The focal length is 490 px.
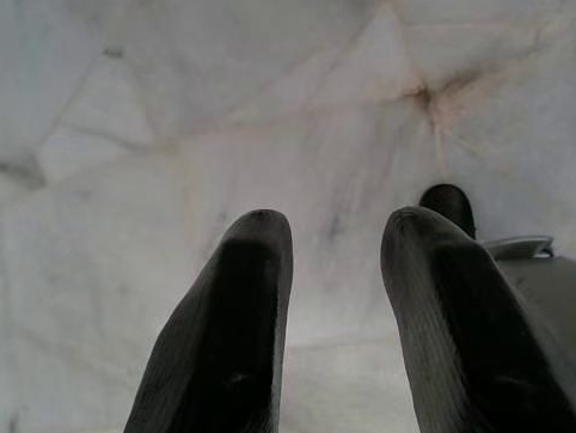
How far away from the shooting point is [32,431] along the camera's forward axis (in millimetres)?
819

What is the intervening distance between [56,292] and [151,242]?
192mm

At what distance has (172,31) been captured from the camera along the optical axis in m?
0.737

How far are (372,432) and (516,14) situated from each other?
1.962 ft

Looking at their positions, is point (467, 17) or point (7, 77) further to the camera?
point (7, 77)

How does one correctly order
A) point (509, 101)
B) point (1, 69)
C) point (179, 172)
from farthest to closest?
1. point (1, 69)
2. point (179, 172)
3. point (509, 101)

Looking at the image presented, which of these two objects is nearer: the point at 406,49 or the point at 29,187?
the point at 406,49

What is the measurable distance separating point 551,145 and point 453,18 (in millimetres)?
212

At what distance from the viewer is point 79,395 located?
797mm

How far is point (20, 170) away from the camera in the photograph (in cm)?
82.1

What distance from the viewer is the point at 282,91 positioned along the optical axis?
689 millimetres

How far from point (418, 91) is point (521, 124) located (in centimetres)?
14.0

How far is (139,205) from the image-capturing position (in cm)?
75.6

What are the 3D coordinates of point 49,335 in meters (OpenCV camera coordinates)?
(-0.388, 0.194, 0.807)

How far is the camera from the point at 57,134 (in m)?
0.802

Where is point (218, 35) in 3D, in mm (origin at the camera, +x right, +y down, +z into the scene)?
(-104, -270, 714)

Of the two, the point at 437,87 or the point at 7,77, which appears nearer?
the point at 437,87

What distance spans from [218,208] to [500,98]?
16.59 inches

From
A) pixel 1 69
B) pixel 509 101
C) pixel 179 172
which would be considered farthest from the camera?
pixel 1 69

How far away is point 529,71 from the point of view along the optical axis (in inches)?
24.10

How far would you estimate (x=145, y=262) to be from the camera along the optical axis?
758 millimetres

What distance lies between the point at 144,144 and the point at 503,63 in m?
0.532

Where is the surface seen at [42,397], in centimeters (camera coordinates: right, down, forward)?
(-40.1, 29.6, 81.3)
